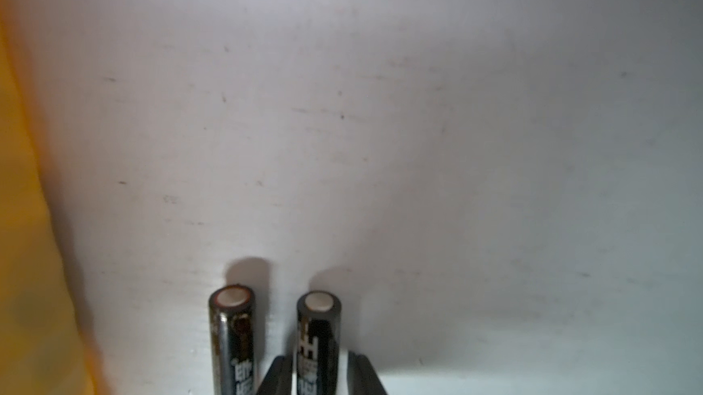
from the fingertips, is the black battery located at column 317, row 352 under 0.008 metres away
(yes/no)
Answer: No.
